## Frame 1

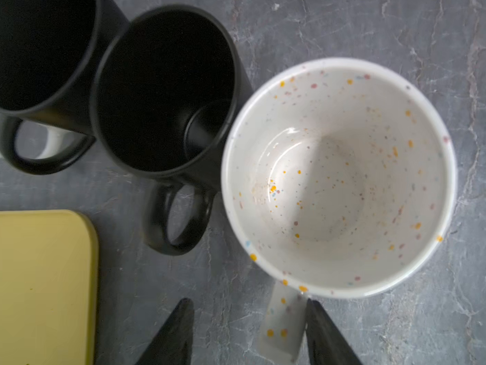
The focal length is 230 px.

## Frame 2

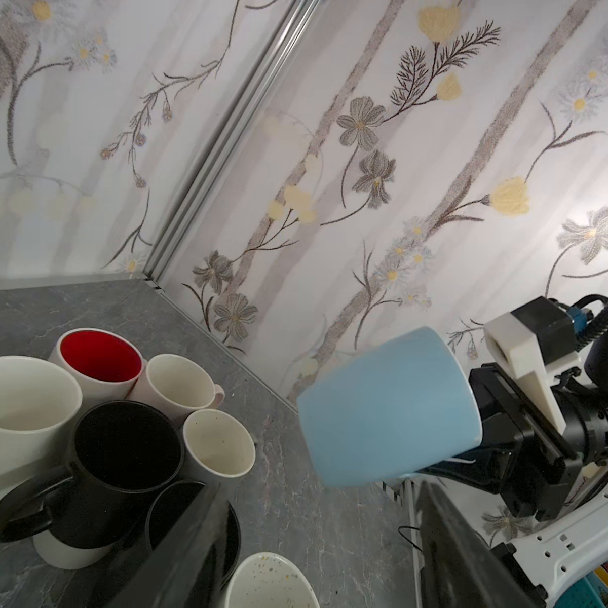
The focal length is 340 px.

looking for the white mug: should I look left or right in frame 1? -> Right.
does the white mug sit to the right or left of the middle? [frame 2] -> Left.
